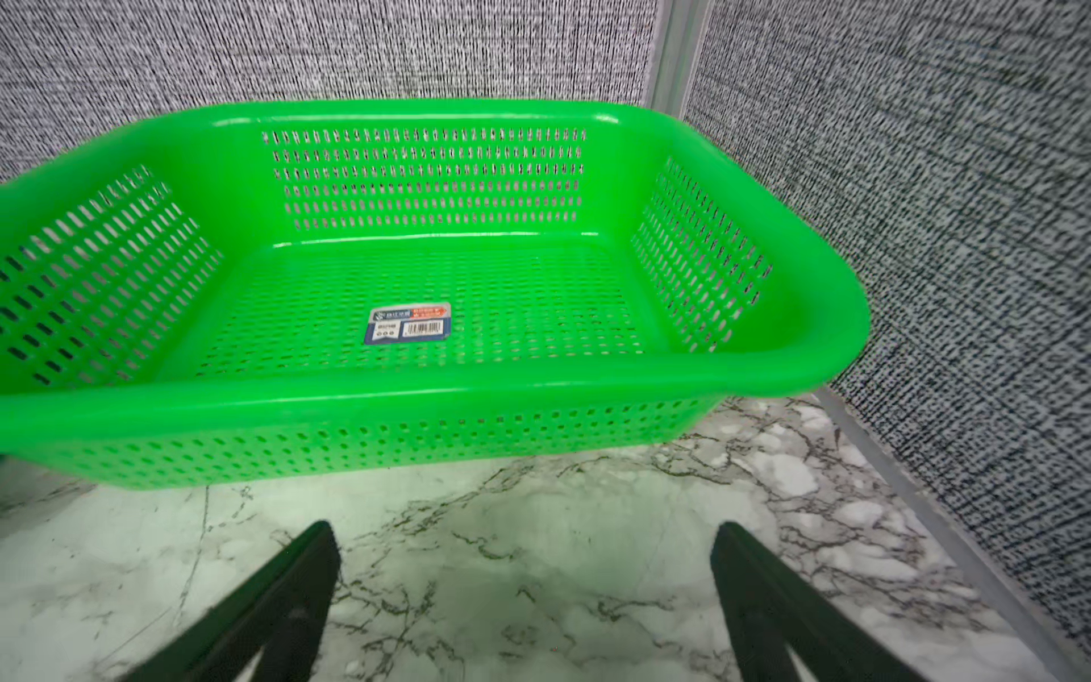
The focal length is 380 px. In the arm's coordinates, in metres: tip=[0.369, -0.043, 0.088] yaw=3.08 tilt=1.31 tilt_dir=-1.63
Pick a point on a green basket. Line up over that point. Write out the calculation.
Green basket: at (413, 401)
Spot straight below the gripper: (529, 640)
Error right in the image ≈ -0.036 m
Error up in the image ≈ 0.032 m
Image right, in the arm's axes = (cos(yaw), sin(yaw)) = (cos(3.08), sin(3.08)) = (-0.998, 0.062)
Image up, in the arm's axes = (-sin(yaw), cos(yaw)) = (-0.062, -0.998)
Move = error right × image right + error up × image up = -0.036 × (-0.998, 0.062) + 0.032 × (-0.062, -0.998) = (0.034, -0.034) m
New position = tip + move = (0.369, -0.043) + (0.034, -0.034) = (0.403, -0.077) m
Length of the move = √(0.034² + (-0.034)²) = 0.048 m
Lined up before the move (within 0.02 m)? 0.048 ≥ 0.02, so no
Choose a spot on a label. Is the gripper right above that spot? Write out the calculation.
Label: at (407, 324)
Spot straight below the gripper: (529, 640)
Error right in the image ≈ -0.087 m
Error up in the image ≈ 0.159 m
Image right, in the arm's axes = (cos(yaw), sin(yaw)) = (cos(3.08), sin(3.08)) = (-0.998, 0.062)
Image up, in the arm's axes = (-sin(yaw), cos(yaw)) = (-0.062, -0.998)
Move = error right × image right + error up × image up = -0.087 × (-0.998, 0.062) + 0.159 × (-0.062, -0.998) = (0.077, -0.164) m
New position = tip + move = (0.369, -0.043) + (0.077, -0.164) = (0.446, -0.207) m
Length of the move = √(0.077² + (-0.164)²) = 0.181 m
Lined up (within 0.02 m)? 0.181 ≥ 0.02, so no
